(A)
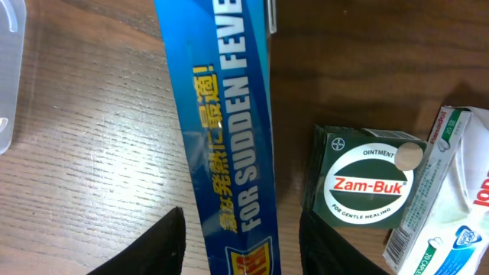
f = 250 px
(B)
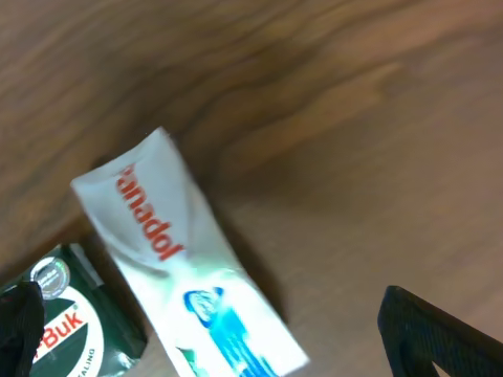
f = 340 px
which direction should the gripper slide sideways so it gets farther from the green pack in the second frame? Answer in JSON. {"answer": "right"}
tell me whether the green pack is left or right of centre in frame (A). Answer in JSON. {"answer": "right"}
